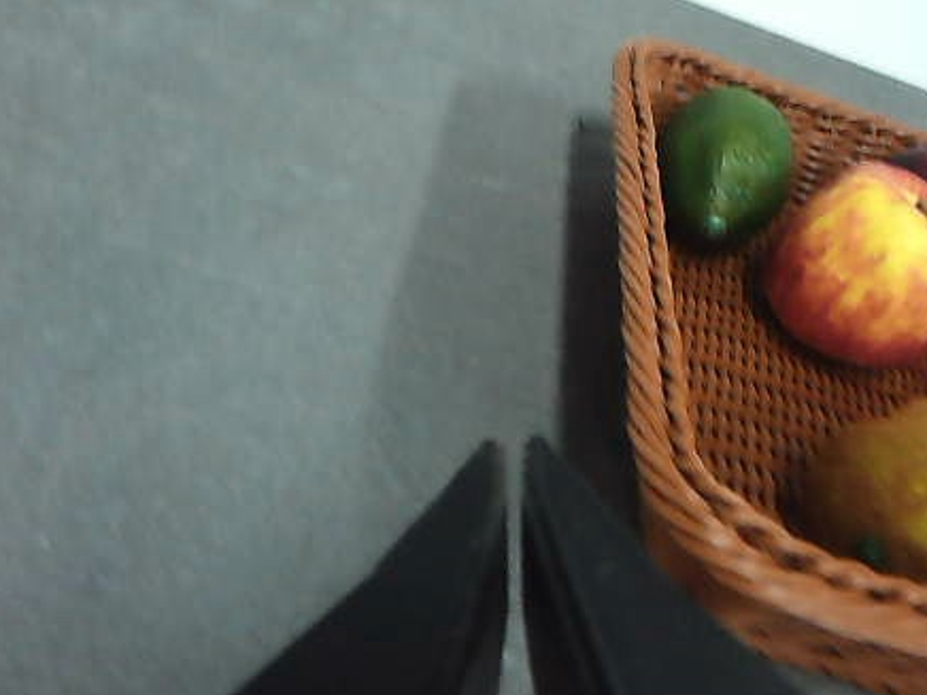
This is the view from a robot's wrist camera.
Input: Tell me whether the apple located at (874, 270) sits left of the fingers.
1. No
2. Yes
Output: 1
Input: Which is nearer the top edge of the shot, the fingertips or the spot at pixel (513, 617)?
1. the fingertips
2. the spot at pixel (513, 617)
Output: 1
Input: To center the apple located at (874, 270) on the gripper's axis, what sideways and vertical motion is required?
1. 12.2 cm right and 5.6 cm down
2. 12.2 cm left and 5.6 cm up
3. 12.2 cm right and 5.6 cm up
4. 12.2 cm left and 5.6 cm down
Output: 1
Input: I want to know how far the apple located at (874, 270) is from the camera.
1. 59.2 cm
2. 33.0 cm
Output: 2
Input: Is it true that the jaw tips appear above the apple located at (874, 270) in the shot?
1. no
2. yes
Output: 1
